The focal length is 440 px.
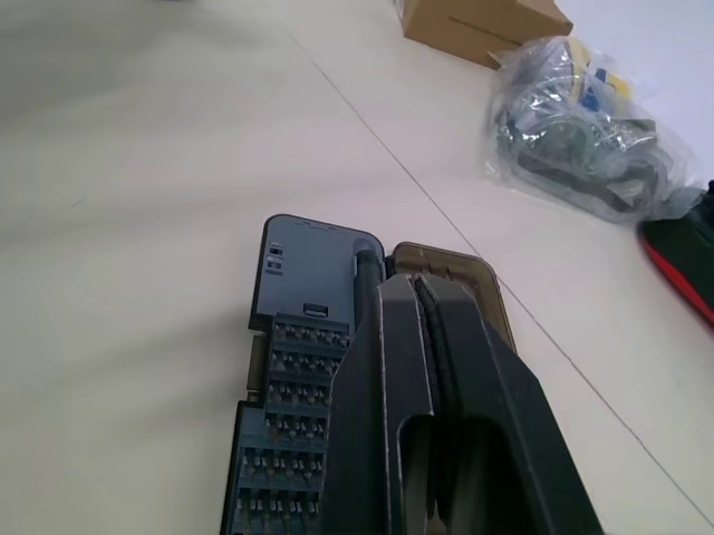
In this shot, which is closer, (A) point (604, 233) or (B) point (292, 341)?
(B) point (292, 341)

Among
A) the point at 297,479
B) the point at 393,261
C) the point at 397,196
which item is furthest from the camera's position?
the point at 397,196

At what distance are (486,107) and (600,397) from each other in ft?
1.274

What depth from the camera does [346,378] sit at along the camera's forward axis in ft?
0.210

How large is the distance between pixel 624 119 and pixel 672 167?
0.210 ft

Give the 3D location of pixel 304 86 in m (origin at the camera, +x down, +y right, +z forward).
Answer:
(-0.180, -0.047, 0.436)

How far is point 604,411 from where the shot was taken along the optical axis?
29.9 cm

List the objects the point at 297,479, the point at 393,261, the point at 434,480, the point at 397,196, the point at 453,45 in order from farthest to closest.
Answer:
the point at 453,45, the point at 397,196, the point at 393,261, the point at 297,479, the point at 434,480

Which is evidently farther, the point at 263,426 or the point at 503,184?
the point at 503,184

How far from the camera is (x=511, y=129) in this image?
429mm

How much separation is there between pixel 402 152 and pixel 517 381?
383mm

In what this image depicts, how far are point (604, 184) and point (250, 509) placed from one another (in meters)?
0.437

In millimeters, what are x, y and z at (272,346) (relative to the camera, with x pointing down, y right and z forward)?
(35, -35, 197)

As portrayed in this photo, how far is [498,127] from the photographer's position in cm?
43.6

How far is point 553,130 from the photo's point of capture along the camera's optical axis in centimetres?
42.2

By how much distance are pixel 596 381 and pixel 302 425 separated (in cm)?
24.0

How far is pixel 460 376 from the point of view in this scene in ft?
0.197

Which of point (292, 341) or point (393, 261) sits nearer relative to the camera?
point (292, 341)

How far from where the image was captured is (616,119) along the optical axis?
0.420 metres

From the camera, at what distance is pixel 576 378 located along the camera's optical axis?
31.0cm

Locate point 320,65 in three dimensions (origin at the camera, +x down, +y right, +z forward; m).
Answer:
(-0.220, -0.033, 0.476)

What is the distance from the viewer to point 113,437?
0.181 m

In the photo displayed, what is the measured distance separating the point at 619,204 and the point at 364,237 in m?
0.324
